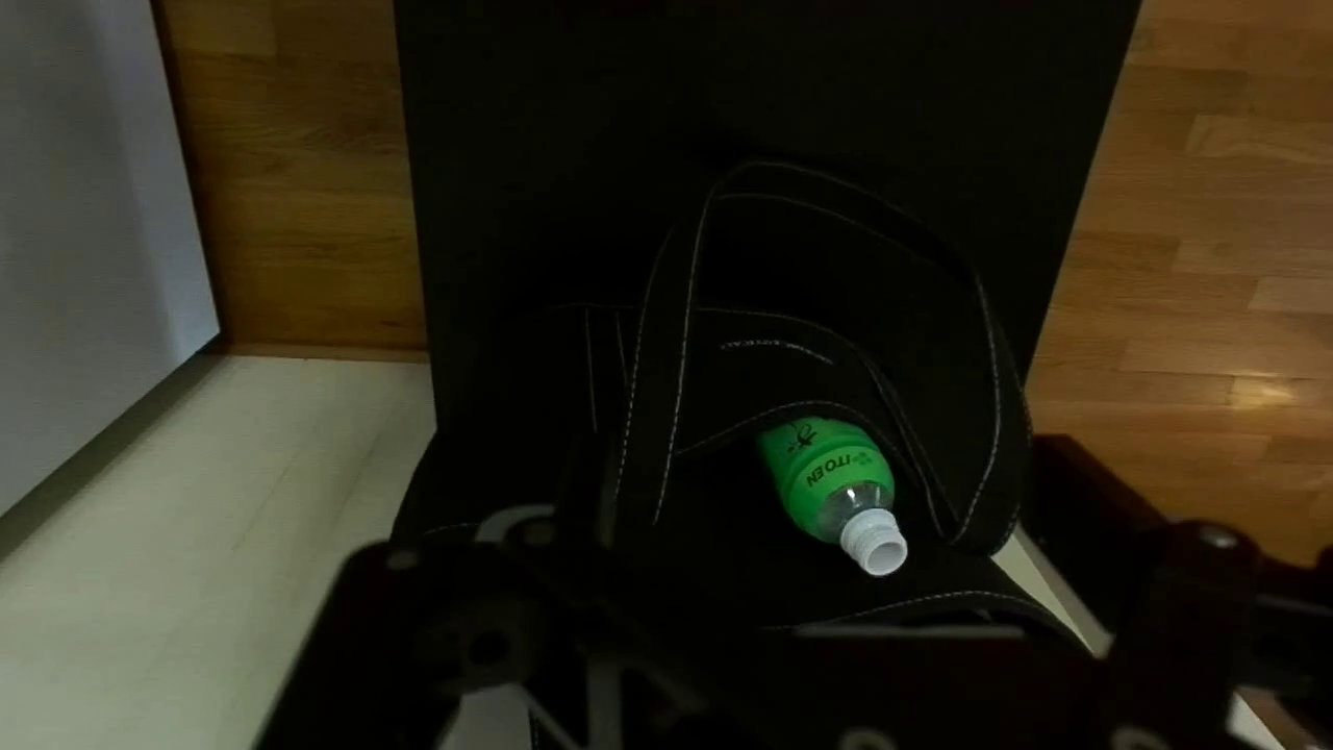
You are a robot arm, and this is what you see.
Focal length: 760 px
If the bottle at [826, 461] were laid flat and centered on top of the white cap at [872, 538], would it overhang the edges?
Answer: yes
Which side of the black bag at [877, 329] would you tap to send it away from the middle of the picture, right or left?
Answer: left
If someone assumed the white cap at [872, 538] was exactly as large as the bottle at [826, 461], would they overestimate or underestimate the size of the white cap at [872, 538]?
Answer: overestimate
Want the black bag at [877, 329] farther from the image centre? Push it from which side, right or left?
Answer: left
